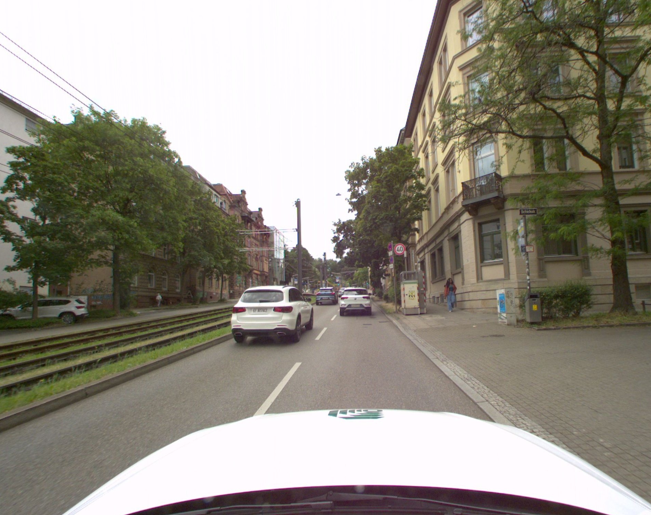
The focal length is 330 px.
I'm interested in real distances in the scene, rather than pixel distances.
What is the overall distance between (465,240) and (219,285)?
1923 inches

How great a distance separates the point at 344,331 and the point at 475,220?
27.4 ft

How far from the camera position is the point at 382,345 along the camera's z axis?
8.64m

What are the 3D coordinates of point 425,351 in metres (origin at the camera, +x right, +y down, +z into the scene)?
(2.34, 2.14, 7.38)

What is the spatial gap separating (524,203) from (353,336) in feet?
25.3

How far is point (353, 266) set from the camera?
42453 millimetres

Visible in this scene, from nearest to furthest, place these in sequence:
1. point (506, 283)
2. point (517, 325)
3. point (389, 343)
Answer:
point (389, 343) → point (517, 325) → point (506, 283)

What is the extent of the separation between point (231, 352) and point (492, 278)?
11593 mm

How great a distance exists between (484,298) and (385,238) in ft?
20.7

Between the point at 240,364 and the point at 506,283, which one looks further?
the point at 506,283

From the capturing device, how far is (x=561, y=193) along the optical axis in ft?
36.4

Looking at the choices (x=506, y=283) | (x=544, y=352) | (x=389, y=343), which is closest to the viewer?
(x=544, y=352)

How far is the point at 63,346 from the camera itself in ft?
32.9

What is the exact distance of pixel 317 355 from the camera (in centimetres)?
767

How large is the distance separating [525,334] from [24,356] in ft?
42.1

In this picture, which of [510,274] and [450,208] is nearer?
[510,274]

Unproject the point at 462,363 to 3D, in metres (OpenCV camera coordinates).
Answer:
(2.60, 1.96, 5.93)

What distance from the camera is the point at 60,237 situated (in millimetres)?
19021

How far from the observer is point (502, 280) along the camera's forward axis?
13.8m

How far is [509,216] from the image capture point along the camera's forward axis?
13940 mm

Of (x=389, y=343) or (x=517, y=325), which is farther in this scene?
(x=517, y=325)

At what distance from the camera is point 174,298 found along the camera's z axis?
43.5 m

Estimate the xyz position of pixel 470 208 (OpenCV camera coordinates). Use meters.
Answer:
(6.56, -2.16, 14.61)
